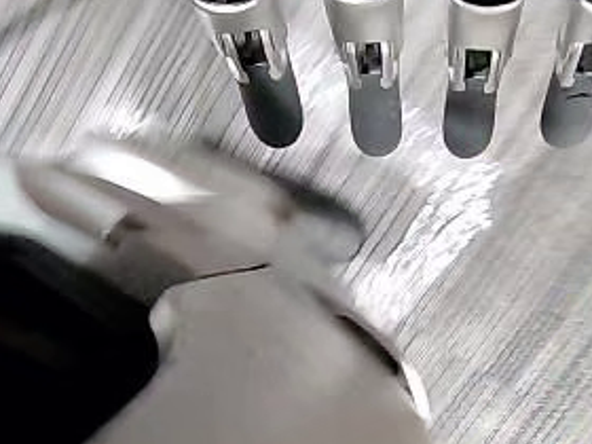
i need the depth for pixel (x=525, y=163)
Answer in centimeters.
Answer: Approximately 53.5 cm.
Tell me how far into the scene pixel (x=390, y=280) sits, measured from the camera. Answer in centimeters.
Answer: Its depth is about 57.3 cm.
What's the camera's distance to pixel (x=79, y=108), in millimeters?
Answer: Roughly 590 mm.
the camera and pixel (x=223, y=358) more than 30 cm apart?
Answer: nope
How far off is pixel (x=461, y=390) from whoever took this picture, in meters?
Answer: Looks like 0.585 m.
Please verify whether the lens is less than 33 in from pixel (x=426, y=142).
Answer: yep
